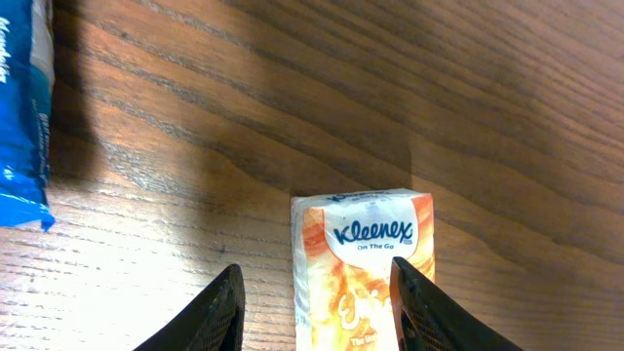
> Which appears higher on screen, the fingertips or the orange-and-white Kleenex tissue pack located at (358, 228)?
the orange-and-white Kleenex tissue pack located at (358, 228)
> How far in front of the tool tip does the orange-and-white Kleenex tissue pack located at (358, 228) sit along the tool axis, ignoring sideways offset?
24 millimeters
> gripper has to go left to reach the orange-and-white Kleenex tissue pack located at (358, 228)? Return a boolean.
false
